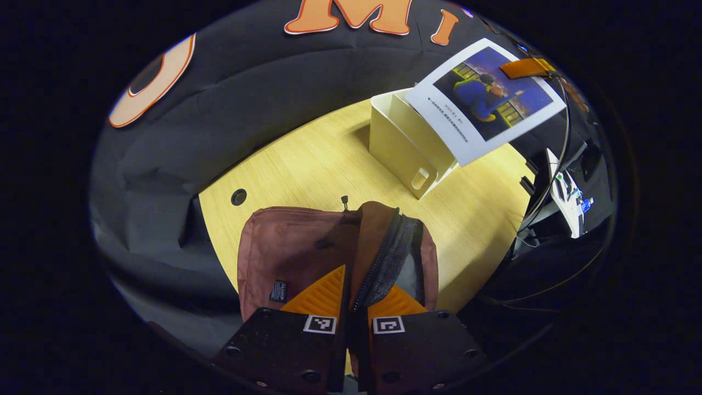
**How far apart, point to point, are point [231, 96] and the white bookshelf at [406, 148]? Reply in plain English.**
Around 409 millimetres, point to point.

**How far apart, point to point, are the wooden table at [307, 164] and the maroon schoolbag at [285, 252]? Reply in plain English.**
Around 288 millimetres, point to point.

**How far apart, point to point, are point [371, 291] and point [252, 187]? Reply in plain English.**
Around 464 millimetres, point to point.

